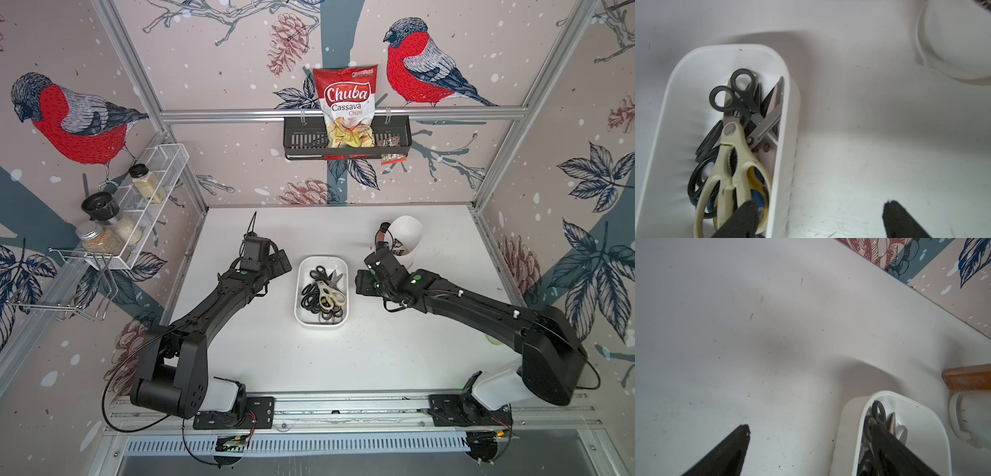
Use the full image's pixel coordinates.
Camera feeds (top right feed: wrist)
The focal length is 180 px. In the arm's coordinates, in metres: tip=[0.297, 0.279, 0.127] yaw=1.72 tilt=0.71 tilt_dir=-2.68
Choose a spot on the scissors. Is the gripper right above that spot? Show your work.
Scissors: pixel (730, 167)
Where the gripper would land: (843, 177)
Error right in the picture ≈ -0.129 m
Error up in the picture ≈ 0.008 m
Picture right, in the arm's axes = (cos(yaw), sin(yaw)) = (cos(1.72), sin(1.72)) = (-0.149, 0.989)
Picture up, in the arm's axes = (-sin(yaw), cos(yaw)) = (-0.989, -0.149)
Move = error right × picture right + error up × picture up = -0.129 × (-0.149, 0.989) + 0.008 × (-0.989, -0.149) = (0.011, -0.129) m
New position = tip + move = (0.297, 0.279) + (0.011, -0.129) = (0.308, 0.150) m
Distance to move = √(0.011² + (-0.129)²) = 0.129 m
Lined up (within 0.02 m)? 0.129 ≥ 0.02, so no
